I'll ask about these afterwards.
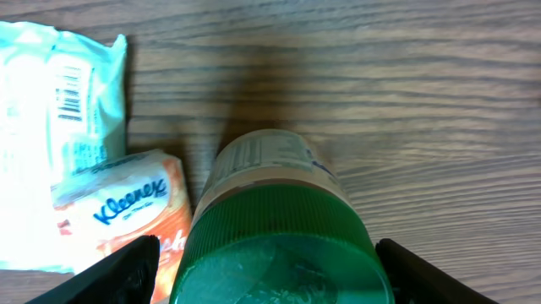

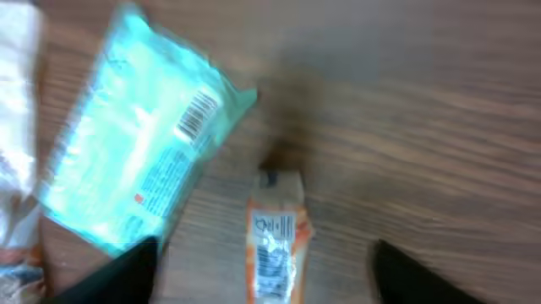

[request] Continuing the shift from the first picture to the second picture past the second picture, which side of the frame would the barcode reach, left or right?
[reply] right
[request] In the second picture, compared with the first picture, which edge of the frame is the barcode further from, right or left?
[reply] left
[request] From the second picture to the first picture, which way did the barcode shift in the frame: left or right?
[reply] left
